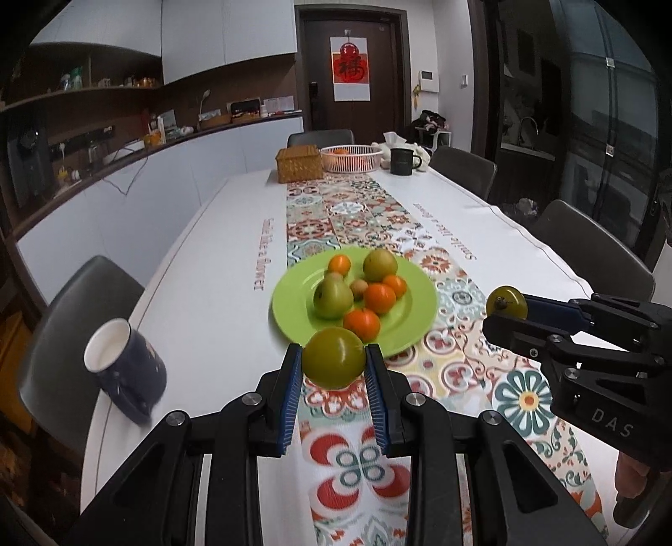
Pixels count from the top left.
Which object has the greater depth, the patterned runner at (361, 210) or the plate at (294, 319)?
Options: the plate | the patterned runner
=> the patterned runner
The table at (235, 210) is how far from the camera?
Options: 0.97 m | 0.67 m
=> 0.67 m
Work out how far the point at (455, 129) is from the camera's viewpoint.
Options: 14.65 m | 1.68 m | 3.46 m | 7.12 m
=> 1.68 m
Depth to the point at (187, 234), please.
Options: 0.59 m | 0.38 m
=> 0.59 m
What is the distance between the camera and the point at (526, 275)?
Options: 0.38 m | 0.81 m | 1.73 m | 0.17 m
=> 0.38 m
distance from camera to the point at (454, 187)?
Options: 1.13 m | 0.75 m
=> 0.75 m
